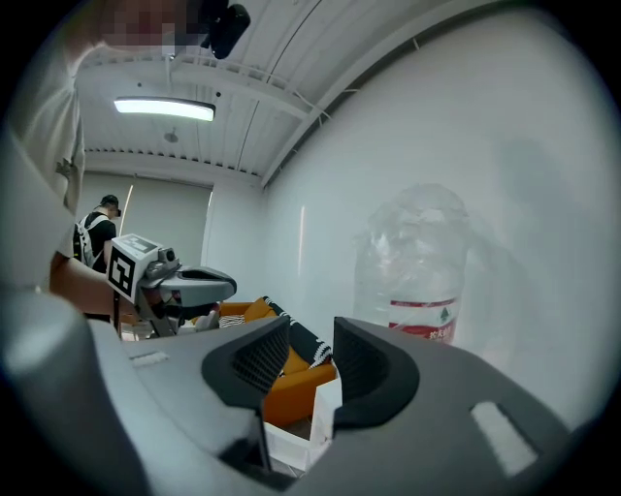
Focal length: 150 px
The camera is separated from pixel <411, 244> by 24 centimetres.
Pixel <327, 252> and pixel <379, 167> sit about 68 centimetres from each other.
Pixel <414, 256> appears at a camera distance of 24 centimetres.
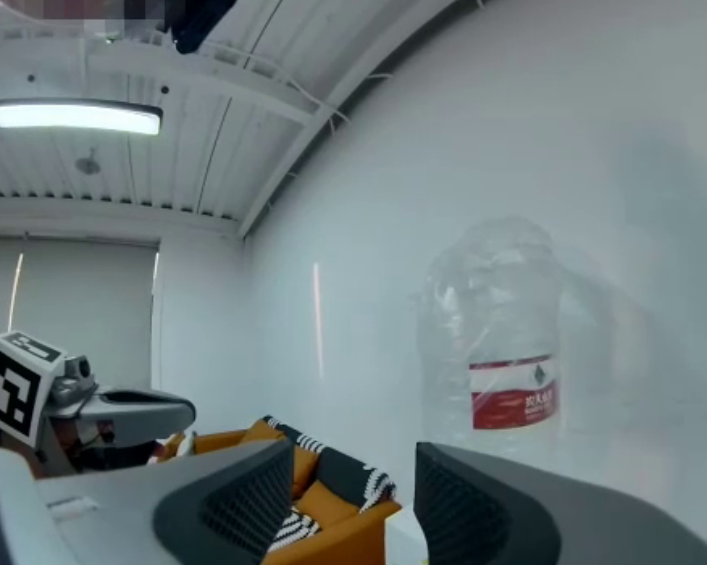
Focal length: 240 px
The camera is separated from pixel <304, 438> by 136 centimetres.
Pixel <260, 304> and pixel <304, 438> sit about 145 centimetres from each other.
Pixel <351, 488> appears at a camera distance of 86 centimetres.
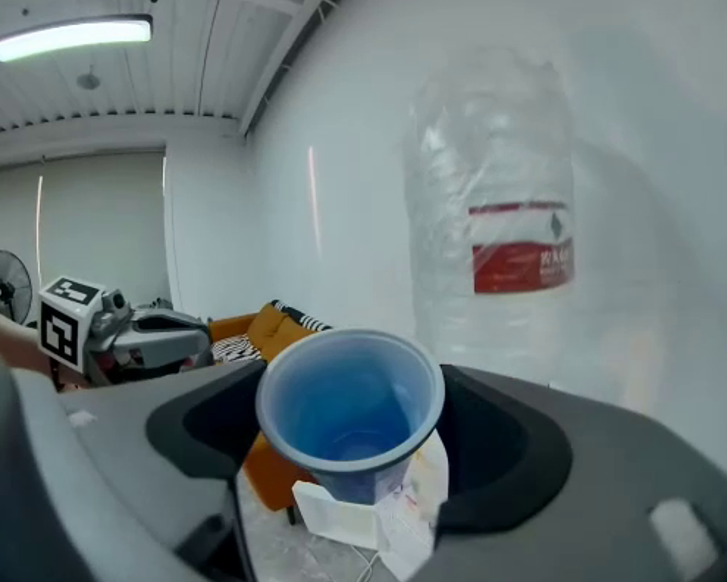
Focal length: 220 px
The camera is separated from pixel <165, 291> by 210 centimetres.
Pixel <238, 77> and pixel <388, 115> sit about 203 centimetres from each other.
Pixel <248, 237> appears at a camera distance of 242 centimetres.
